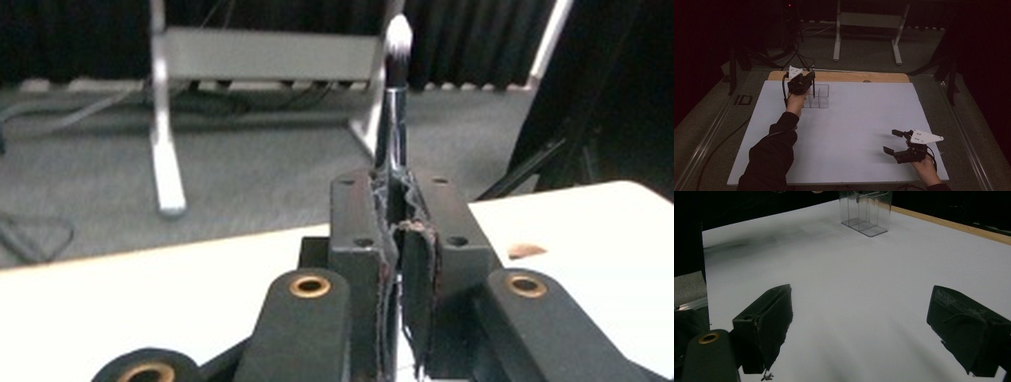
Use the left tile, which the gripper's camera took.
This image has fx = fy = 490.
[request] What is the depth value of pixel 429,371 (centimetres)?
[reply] The depth is 8.3 cm.
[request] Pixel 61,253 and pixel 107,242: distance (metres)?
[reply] Roughly 0.106 m.
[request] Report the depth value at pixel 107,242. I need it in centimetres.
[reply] Depth: 123.2 cm.
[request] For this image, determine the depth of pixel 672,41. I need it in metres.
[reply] It's roughly 1.161 m from the lens.
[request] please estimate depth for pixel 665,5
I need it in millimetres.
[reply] I'd say 1176 mm.
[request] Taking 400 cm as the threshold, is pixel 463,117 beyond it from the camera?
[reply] no
